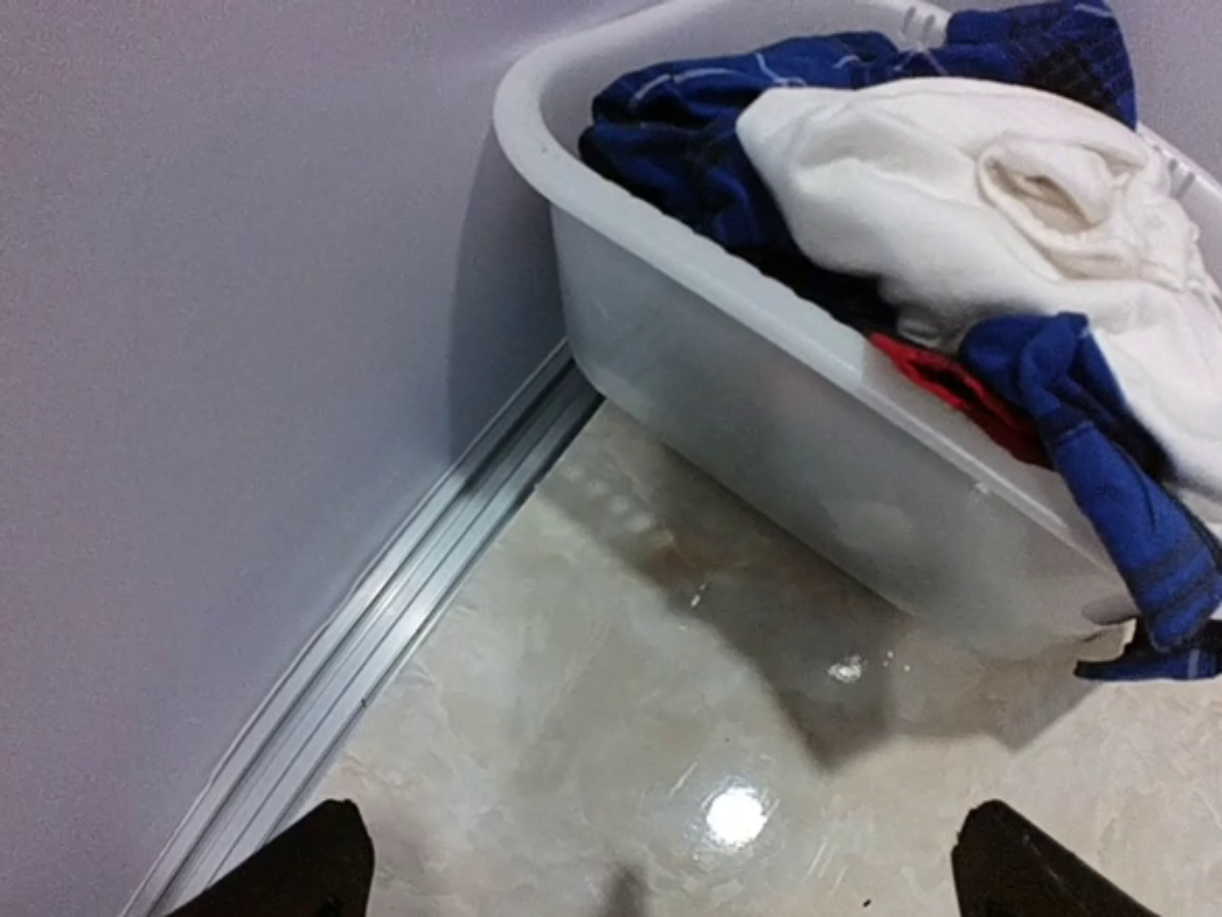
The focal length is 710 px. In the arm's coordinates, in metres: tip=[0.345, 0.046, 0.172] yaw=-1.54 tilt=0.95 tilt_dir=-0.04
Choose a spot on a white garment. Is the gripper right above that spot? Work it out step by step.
White garment: at (990, 198)
Spot straight below the gripper: (612, 854)
Error right in the image ≈ 0.094 m
Error up in the image ≈ 0.162 m
Image right, in the arm's axes = (cos(yaw), sin(yaw)) = (cos(-1.54), sin(-1.54)) = (0.031, -1.000)
Image up, in the arm's axes = (-sin(yaw), cos(yaw)) = (1.000, 0.031)
Move = error right * image right + error up * image up = 0.094 * (0.031, -1.000) + 0.162 * (1.000, 0.031) = (0.165, -0.089) m
Target = tip + move = (0.345, 0.046) + (0.165, -0.089) = (0.510, -0.043) m
Length of the move = sqrt(0.165^2 + (-0.089)^2) = 0.187 m
Lined up (within 0.02 m)? 0.187 >= 0.02, so no
